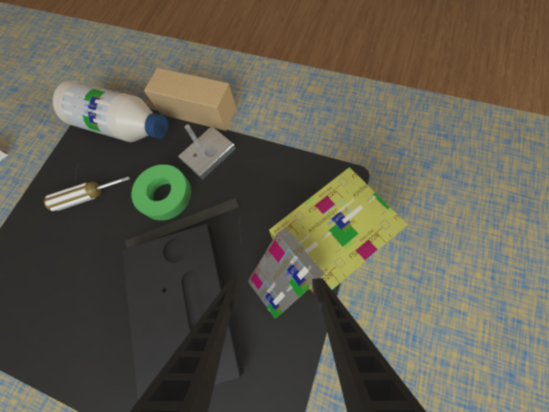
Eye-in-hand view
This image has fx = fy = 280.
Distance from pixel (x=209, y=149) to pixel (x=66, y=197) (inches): 7.4
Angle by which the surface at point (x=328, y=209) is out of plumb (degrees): 90
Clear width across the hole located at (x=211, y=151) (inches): 0.6
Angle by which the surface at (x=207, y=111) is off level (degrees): 90
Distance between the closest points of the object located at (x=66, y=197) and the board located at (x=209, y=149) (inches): 2.7
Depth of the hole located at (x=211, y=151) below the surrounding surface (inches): 0.2
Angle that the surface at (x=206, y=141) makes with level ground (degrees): 0
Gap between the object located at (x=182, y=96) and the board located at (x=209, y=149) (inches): 0.2
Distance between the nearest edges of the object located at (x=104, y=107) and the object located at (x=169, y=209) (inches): 1.4
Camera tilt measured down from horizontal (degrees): 70
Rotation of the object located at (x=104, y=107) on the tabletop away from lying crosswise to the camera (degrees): 19
